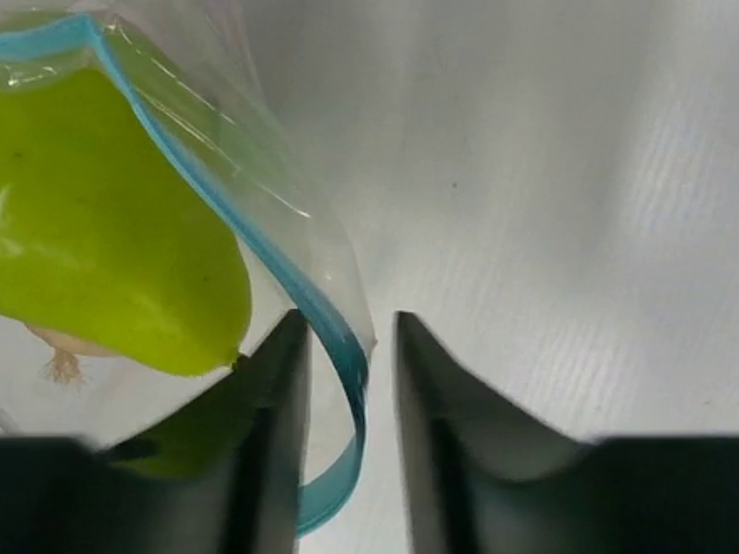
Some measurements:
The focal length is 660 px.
Prompt: Find the distance between the green pear at (49, 210) and the camera. A rough figure will do.
Response: Roughly 131 mm.

Prompt: What's the depth of pixel (68, 0) in this frame? A rough figure will do.
Response: Roughly 266 mm.

Prompt: Looking at this photo, what's the depth of pixel (4, 167)? A rough figure will do.
Response: Roughly 128 mm.

